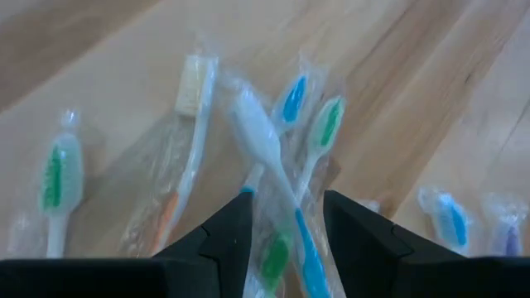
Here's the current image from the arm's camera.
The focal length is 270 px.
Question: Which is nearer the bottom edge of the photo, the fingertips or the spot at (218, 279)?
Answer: the spot at (218, 279)

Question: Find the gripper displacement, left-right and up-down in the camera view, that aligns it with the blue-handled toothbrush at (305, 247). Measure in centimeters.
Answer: right by 1 cm, down by 4 cm

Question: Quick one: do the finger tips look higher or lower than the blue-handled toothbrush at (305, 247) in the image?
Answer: higher

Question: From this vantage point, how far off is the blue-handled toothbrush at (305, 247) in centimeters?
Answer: 13 cm

